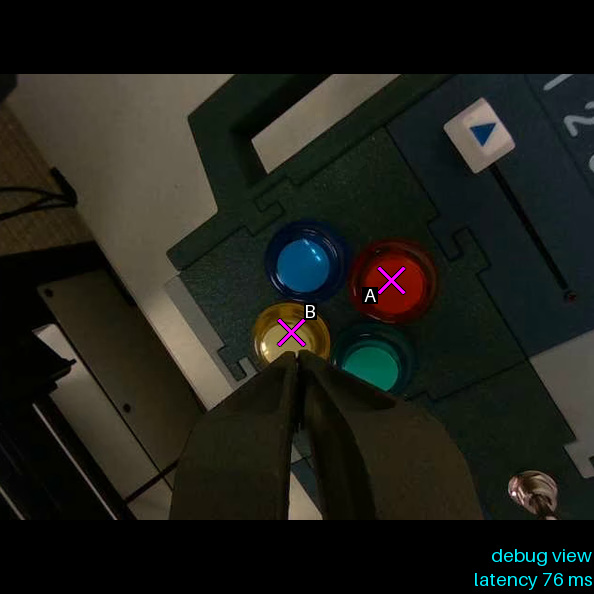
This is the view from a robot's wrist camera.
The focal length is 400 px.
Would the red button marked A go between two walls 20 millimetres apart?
No.
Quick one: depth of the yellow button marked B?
Looks like 157 millimetres.
